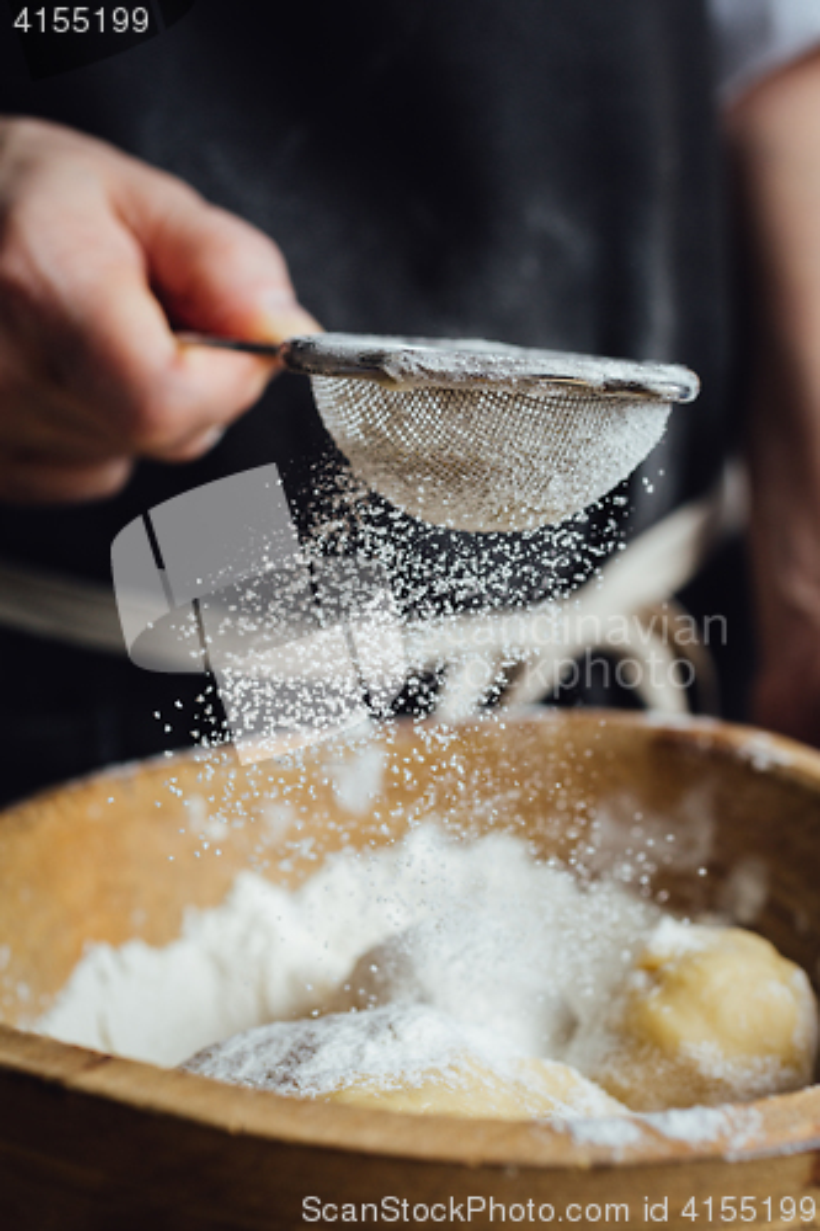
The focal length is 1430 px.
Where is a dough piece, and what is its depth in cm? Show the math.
Location: (405, 1069)
Edges: (198, 1054), (621, 1109)
Size in pixels = sqrt((621 - 198)^2 + (1109 - 1054)^2) = 427 px
Actual size: about 10.3 cm
Distance = focal length * actual size / size in pixels = 1430 * 10.3 / 427 = 34.5 cm
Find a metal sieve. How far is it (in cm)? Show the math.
Location: (481, 422)
Edges: (185, 338), (653, 441)
Size in pixels = sqrt((653 - 185)^2 + (441 - 338)^2) = 479 px
Actual size: about 12.2 cm
Distance = focal length * actual size / size in pixels = 1430 * 12.2 / 479 = 36.4 cm
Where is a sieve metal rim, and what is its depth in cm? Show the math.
Location: (483, 368)
Edges: (281, 353), (695, 387)
Size in pixels = sqrt((695 - 281)^2 + (387 - 353)^2) = 415 px
Actual size: about 10.0 cm
Distance = focal length * actual size / size in pixels = 1430 * 10.0 / 415 = 34.5 cm
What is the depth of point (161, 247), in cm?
46.5
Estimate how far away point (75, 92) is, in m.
0.527
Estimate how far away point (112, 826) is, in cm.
44.3
